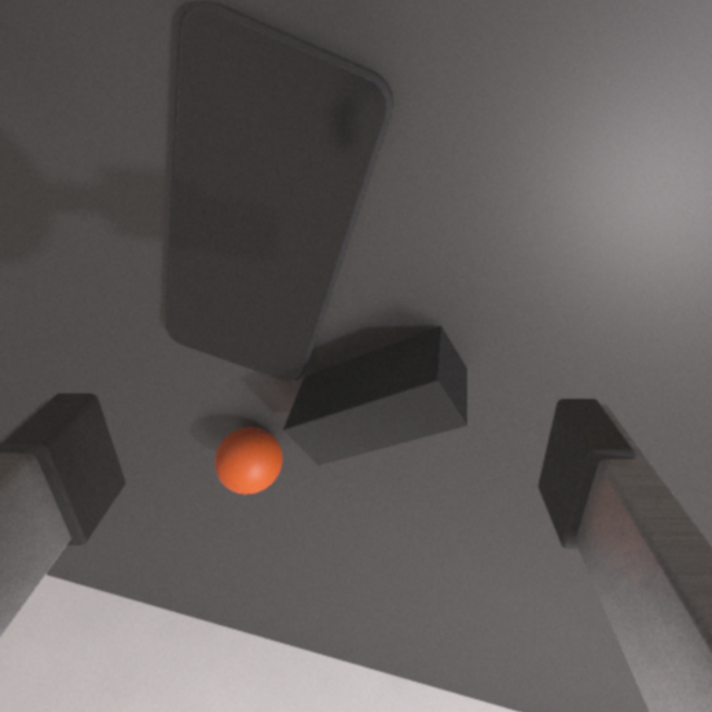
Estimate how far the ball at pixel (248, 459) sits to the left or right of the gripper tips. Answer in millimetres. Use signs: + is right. -67
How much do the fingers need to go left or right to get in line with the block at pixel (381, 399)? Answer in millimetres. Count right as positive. 10
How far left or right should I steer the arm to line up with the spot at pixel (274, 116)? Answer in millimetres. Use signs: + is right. -28
